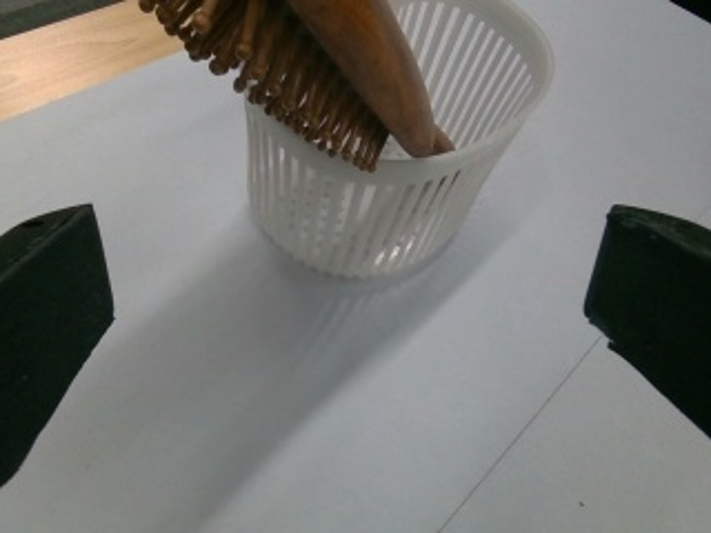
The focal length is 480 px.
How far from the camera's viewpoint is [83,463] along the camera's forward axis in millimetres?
178

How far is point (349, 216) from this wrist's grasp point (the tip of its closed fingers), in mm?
86

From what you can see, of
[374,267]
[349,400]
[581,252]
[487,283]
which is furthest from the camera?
[581,252]

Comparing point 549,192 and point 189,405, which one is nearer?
point 189,405

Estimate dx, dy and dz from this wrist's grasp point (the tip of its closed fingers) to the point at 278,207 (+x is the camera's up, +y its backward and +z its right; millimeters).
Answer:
(21, -104, -30)

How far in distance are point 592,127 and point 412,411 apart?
250 millimetres

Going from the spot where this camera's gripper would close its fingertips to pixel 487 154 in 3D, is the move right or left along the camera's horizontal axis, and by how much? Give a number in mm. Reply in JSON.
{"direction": "right", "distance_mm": 54}

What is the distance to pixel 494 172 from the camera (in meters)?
0.305

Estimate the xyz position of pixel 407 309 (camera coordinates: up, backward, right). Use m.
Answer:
(-0.021, -0.242, 0.025)

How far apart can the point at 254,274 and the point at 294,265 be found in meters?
0.021

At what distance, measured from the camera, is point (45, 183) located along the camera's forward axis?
238mm

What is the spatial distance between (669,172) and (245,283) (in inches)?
11.44

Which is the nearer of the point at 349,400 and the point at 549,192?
the point at 349,400

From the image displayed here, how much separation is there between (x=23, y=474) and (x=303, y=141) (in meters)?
0.162

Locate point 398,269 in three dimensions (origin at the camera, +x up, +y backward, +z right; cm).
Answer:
(-0.2, -24.4, 2.1)

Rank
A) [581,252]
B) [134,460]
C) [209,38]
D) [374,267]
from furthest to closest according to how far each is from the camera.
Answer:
[581,252]
[374,267]
[134,460]
[209,38]

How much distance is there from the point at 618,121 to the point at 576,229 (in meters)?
0.120

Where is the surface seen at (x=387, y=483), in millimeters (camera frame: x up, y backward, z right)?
(-88, -197, 13)

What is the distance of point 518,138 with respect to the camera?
0.326 metres

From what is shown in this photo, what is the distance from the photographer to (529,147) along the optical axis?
12.71 inches

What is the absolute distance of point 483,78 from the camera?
24.5 centimetres

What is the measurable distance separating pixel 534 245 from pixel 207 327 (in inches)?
7.22

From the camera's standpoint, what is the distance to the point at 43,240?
0.221 ft

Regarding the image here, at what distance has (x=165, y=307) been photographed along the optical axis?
217mm

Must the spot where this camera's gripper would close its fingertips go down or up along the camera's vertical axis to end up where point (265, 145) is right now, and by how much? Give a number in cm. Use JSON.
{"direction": "up", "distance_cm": 4.3}

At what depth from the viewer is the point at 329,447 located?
20.0 cm
